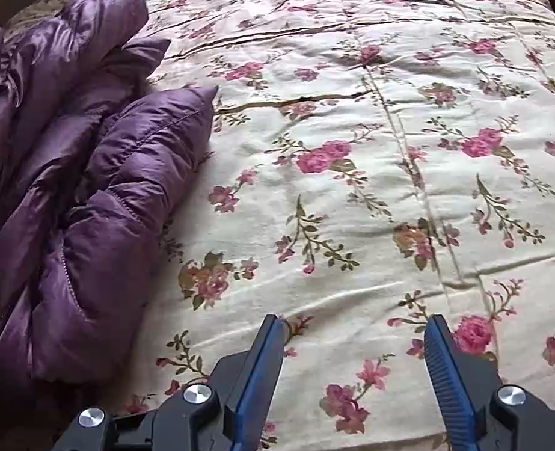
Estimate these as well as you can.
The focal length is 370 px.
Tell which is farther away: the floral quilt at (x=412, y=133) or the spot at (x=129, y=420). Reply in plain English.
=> The floral quilt at (x=412, y=133) sits farther back.
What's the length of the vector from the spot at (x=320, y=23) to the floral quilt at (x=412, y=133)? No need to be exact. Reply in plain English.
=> Best guess: 17 centimeters.
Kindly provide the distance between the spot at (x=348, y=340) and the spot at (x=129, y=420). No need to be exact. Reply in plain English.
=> Best guess: 10 centimeters.
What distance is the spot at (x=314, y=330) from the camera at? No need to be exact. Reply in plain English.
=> Maybe 15 centimeters.
